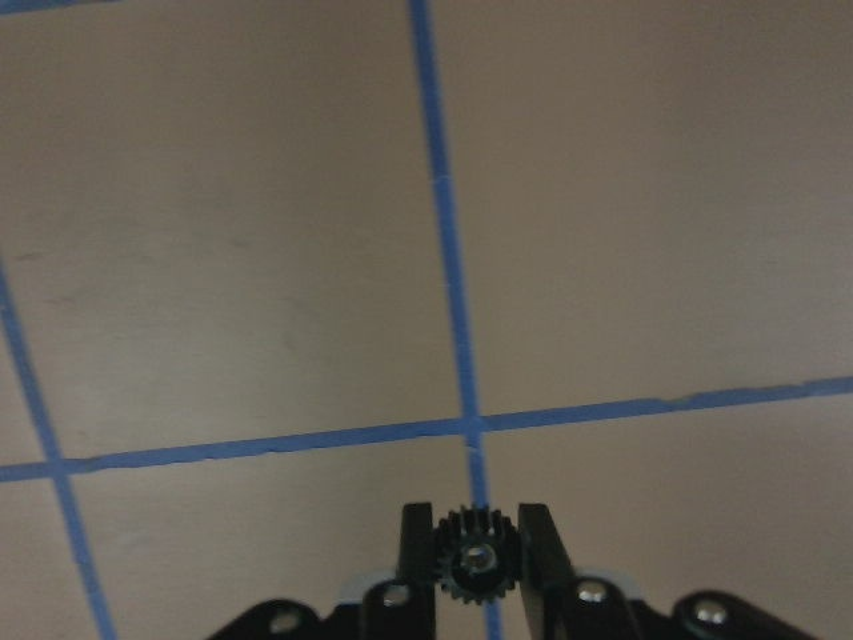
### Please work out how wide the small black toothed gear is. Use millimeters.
18 millimetres

